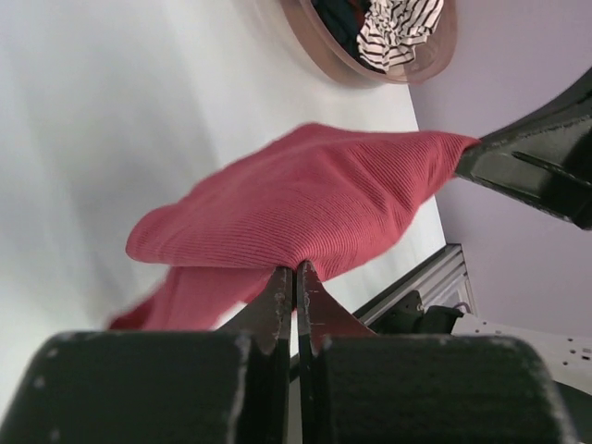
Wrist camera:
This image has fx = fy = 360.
Weighing pixel (34, 279) against the basket at (319, 39) for camera distance, the nearer is pixel (34, 279).
Looking through the camera, pixel (553, 316) is about 775 mm away.
Of the pair pixel (538, 113) and pixel (454, 268), the one farther out is pixel (454, 268).
Relative to the camera, pixel (351, 72) is deeper than pixel (573, 131) by 480 mm.
Seen from the camera, pixel (128, 163) lies at a depth of 427 mm.
